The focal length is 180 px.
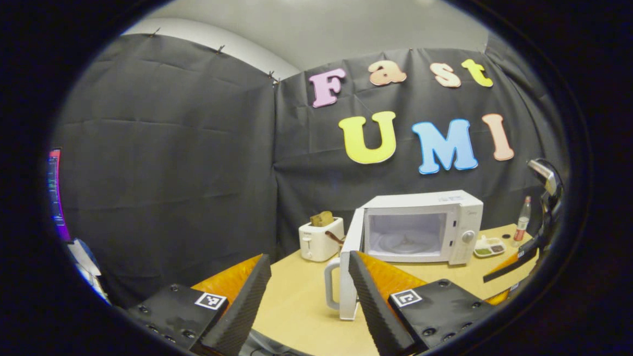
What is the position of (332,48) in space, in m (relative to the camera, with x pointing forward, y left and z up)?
(2.074, -0.297, 2.369)

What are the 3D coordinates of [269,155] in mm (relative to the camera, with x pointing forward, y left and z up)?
(1185, 331, 179)

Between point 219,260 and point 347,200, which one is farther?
point 347,200

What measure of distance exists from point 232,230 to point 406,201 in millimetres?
888

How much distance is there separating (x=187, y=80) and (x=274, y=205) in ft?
3.681

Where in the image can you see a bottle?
[523,220]

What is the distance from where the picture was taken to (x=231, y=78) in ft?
3.200

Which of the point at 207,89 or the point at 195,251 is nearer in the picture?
the point at 195,251

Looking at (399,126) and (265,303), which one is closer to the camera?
(265,303)

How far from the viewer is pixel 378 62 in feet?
3.148

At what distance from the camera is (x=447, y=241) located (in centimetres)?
44.4

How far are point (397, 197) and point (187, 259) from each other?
1067 millimetres

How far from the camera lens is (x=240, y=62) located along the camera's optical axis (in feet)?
3.473

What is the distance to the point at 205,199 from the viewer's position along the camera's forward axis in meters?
0.760

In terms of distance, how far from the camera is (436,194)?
61.5 cm

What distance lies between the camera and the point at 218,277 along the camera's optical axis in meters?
0.084

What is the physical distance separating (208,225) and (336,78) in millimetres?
1403

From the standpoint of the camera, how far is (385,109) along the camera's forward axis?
94.1cm
